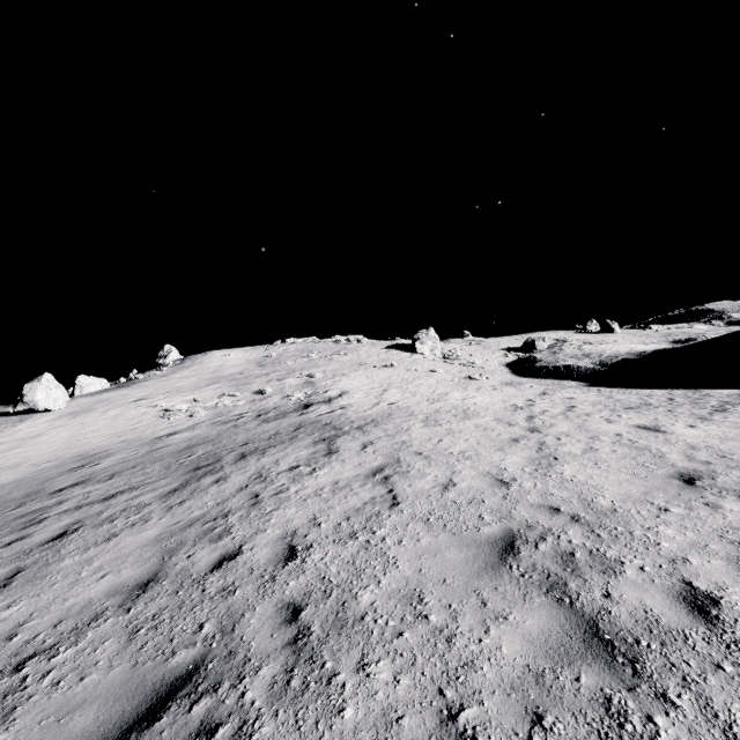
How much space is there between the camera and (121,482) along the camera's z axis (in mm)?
10969

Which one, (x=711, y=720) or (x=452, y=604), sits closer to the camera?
(x=711, y=720)

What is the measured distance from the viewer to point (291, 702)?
10.2 feet

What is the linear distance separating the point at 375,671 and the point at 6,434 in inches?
1036

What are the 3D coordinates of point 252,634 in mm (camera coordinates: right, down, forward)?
(-1277, 2876, 4027)

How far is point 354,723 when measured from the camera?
111 inches

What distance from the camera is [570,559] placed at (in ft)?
14.7

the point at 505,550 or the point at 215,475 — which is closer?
the point at 505,550

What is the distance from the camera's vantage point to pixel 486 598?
400 centimetres

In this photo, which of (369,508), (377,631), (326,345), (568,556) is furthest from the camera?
(326,345)

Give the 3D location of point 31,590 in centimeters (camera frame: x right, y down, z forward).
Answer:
(-534, 348, 584)

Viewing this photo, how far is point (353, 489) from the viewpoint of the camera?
7.76 meters

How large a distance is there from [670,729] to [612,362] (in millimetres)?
32067

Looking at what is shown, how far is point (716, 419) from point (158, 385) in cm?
3624

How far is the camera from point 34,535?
26.3 feet

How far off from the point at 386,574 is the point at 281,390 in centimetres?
2353

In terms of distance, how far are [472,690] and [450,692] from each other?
0.57 feet

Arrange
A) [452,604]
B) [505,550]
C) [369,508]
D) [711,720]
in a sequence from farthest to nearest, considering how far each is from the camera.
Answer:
[369,508] > [505,550] > [452,604] > [711,720]

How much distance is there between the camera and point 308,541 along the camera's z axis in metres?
5.84

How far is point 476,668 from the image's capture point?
3.15m

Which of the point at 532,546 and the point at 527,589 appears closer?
the point at 527,589

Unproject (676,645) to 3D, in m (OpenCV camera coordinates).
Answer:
(2.56, 2.30, 3.09)

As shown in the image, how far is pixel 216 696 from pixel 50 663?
245 cm
